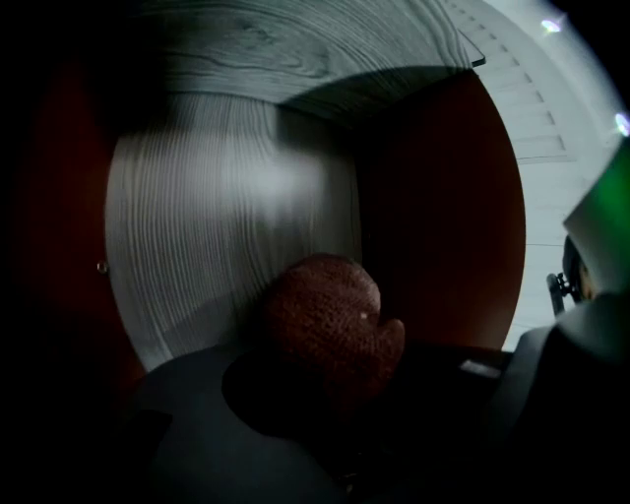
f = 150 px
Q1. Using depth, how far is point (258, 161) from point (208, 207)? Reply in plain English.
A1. In the real scene, point (258, 161) and point (208, 207) are separated by 5 cm, point to point.

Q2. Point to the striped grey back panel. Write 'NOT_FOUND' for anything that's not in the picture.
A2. (226, 226)

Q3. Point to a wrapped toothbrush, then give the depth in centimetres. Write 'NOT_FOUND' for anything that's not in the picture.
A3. NOT_FOUND

